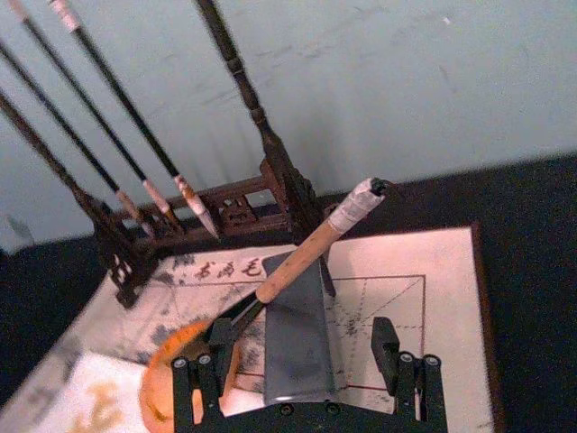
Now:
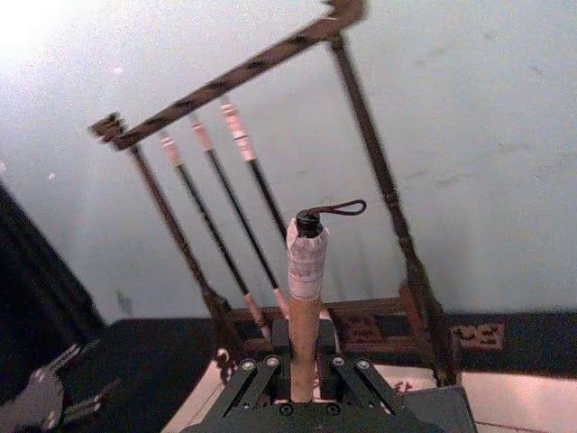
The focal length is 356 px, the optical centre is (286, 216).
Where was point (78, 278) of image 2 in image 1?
out of view
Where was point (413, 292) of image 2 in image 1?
[272, 167]
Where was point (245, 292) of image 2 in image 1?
[116, 189]
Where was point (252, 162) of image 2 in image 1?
[79, 31]
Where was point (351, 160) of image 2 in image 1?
hidden
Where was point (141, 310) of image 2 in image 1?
[40, 232]
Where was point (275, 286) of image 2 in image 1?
[142, 177]
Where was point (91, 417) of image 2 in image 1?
out of view
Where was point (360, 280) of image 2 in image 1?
[247, 171]
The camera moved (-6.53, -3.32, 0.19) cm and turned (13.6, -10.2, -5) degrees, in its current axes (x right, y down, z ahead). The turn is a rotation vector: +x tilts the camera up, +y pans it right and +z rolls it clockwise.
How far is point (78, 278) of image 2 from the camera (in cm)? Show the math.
In image 1: out of view, so can't triangulate
Estimated depth ≈ 91.6 cm
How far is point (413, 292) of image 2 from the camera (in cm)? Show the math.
In image 1: (272, 167)
Lens distortion: small
Corrected for the turn = (272, 167) rotated by (-13.6, 10.2, 5) degrees = (336, 254)
Parallax in x = 336 − 413 = -77 px
Pixels from centre = 336 − 286 = 50 px
Depth = (focal length × move right − pixels from centre × move ahead) ÷ parallax = (356 × (-6.53) − 50 × 0.19) ÷ (-77) = (-2324.68 − 9.5) ÷ (-77) = -2334.18 ÷ (-77) = 30.3 cm
